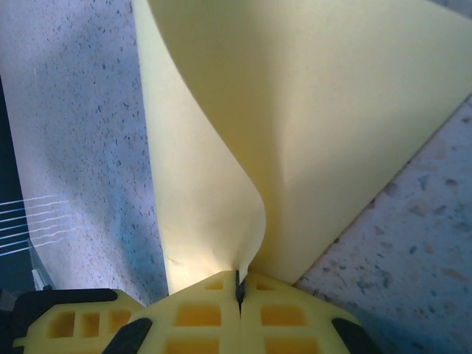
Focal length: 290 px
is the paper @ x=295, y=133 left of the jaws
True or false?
False

